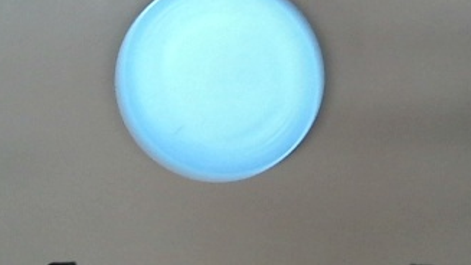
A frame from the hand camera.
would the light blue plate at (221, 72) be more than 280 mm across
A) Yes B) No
B
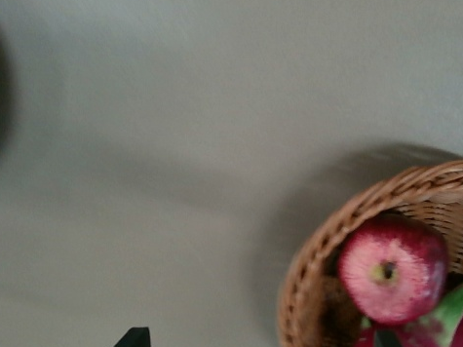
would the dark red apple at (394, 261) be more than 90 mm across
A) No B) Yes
A
